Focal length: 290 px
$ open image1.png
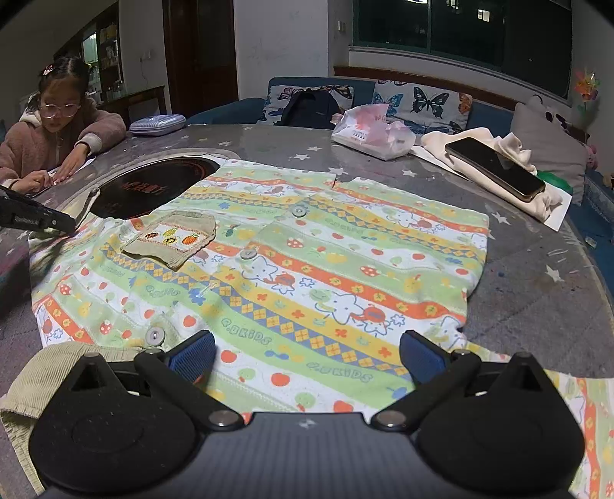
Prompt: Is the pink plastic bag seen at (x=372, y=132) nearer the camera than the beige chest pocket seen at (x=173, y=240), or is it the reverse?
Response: the beige chest pocket

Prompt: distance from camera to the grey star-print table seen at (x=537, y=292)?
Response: approx. 18.1 cm

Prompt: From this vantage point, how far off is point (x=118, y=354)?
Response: approx. 13.0 cm

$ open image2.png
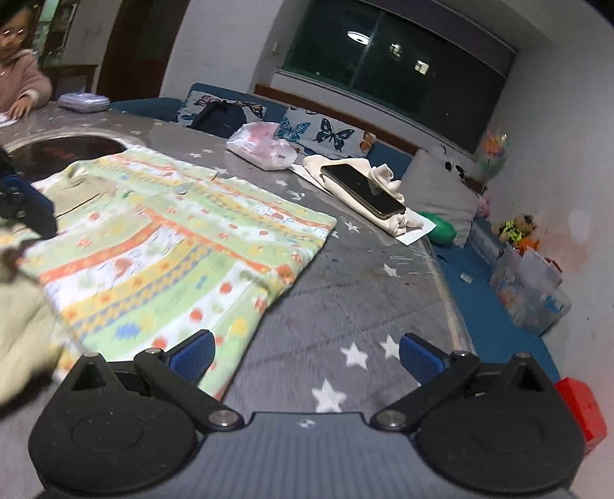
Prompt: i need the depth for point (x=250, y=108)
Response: approx. 163.6 cm

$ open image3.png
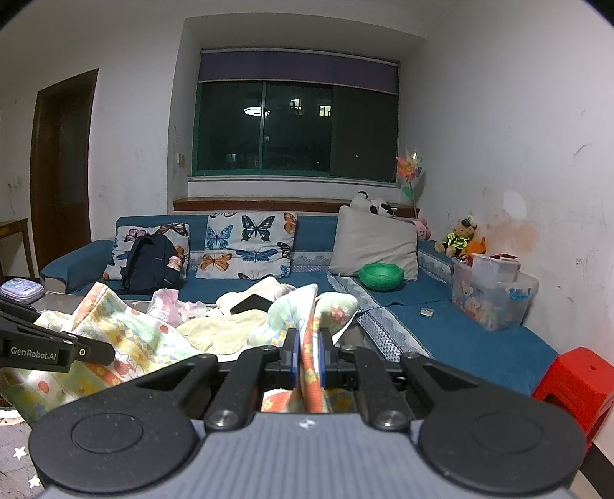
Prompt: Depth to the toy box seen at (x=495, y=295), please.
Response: approx. 109.3 cm

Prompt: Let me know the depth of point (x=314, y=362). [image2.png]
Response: approx. 17.8 cm

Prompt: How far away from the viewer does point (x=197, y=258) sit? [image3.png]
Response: approx. 183.2 cm

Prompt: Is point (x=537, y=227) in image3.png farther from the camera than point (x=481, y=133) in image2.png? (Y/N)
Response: N

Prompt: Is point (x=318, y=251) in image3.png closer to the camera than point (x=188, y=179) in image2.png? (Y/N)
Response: N

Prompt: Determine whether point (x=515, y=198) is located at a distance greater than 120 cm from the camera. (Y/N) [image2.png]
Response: Y

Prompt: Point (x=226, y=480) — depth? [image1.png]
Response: approx. 3.8 cm

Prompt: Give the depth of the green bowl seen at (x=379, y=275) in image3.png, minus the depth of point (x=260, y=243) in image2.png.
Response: 133.8 cm

